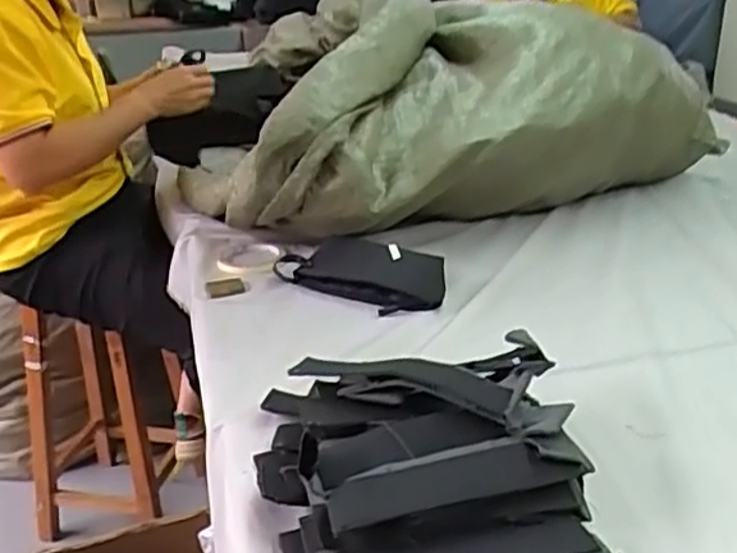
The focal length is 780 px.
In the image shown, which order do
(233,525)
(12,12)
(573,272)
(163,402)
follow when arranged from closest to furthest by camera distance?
(233,525), (573,272), (12,12), (163,402)

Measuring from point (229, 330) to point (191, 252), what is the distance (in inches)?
11.54

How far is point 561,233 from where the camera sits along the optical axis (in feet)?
3.731

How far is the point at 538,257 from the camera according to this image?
1.048 metres

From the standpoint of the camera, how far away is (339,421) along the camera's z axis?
615mm

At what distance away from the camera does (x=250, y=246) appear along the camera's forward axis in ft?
3.605

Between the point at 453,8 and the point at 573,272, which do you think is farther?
the point at 453,8

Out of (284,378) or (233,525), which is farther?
(284,378)

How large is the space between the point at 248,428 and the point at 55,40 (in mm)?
864

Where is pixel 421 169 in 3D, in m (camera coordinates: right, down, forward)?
(0.073, -0.147, 1.064)

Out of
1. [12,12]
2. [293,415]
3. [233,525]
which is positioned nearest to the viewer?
[233,525]

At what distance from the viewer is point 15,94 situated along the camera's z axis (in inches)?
46.99

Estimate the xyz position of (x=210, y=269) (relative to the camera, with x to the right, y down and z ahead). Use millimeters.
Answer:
(-216, -10, 1060)

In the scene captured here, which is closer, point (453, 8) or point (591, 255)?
point (591, 255)

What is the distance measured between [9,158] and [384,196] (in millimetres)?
607

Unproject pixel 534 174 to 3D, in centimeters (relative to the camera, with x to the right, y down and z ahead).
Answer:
(25.4, -15.6, 118.8)

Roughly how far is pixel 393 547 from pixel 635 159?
96.0 cm

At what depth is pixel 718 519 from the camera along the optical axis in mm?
576

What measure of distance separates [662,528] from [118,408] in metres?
1.467

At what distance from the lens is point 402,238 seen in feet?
3.798

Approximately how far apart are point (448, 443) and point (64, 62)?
0.993 meters

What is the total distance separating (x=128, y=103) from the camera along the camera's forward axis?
1.257m

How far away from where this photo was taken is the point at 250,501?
59.9 centimetres
